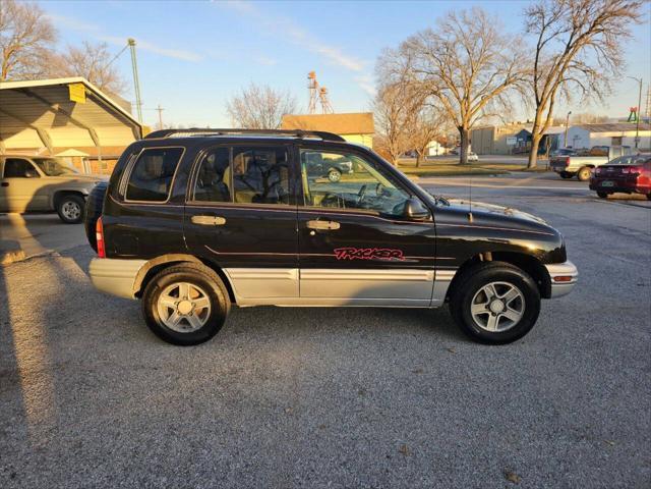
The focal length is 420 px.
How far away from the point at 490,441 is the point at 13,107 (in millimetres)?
15331

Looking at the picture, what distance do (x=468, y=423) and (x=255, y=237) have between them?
7.18ft

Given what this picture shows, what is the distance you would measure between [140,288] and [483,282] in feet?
10.2

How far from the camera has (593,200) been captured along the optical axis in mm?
14586

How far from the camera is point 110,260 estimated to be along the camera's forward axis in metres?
3.78

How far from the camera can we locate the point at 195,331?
3820 millimetres

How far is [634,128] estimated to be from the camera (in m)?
66.4

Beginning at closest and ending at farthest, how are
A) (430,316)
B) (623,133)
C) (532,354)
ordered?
(532,354) → (430,316) → (623,133)

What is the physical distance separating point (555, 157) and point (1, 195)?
27177mm

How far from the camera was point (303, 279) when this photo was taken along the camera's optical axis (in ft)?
12.3

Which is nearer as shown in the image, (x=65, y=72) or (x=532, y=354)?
(x=532, y=354)

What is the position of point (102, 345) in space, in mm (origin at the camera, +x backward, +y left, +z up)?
(-3854, 2056, -932)

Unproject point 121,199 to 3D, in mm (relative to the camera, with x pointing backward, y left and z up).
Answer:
(-3762, 1834, 407)

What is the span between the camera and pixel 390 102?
34.9m

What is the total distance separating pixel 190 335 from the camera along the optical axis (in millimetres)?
3811

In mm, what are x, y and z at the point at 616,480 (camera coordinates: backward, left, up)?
(-2232, -1555, -1256)

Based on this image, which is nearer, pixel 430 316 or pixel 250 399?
pixel 250 399

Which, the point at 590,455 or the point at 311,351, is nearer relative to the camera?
the point at 590,455

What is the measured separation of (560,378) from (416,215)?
5.53ft

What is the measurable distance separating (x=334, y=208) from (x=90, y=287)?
3830 millimetres

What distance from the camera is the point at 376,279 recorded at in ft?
12.3

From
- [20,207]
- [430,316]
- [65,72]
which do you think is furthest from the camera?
[65,72]

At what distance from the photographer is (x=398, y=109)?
111 ft
